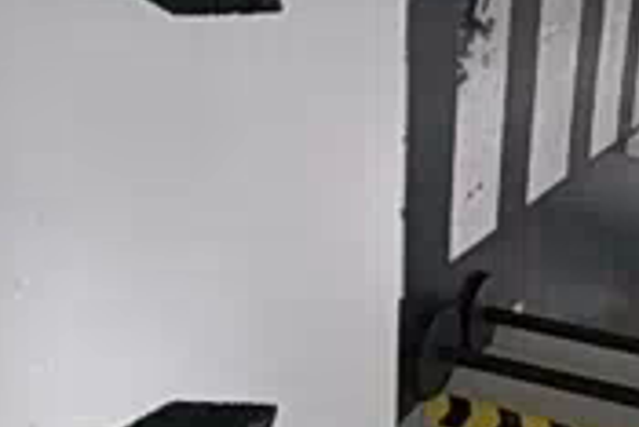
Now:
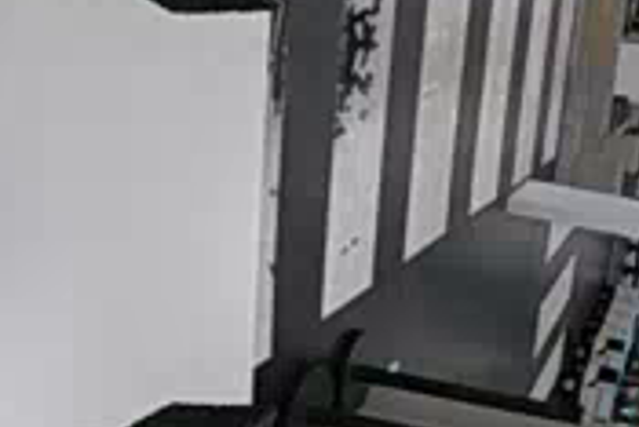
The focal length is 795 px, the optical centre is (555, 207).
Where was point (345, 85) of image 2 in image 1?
[467, 31]
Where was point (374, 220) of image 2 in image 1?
[498, 164]
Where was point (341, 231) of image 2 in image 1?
[466, 175]
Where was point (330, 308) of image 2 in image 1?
[458, 250]
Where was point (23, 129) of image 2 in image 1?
[190, 85]
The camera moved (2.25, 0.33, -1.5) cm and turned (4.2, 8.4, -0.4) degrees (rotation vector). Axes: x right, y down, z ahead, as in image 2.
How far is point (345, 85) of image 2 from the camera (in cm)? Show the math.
Same point in image 1: (467, 31)
Lens distortion: small
Without the rotation = (467, 31) rotated by (-4.2, -8.4, 0.4) degrees = (349, 86)
Parallax in x = 349 - 345 = 4 px, too small to triangulate
Depth by eye ≈ 253.9 cm
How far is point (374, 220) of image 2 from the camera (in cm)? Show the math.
Same point in image 1: (498, 164)
Lens distortion: small
Without the rotation = (498, 164) rotated by (-4.2, -8.4, 0.4) degrees = (379, 221)
Parallax in x = 379 - 374 = 5 px, too small to triangulate
Depth by eye ≈ 295.8 cm
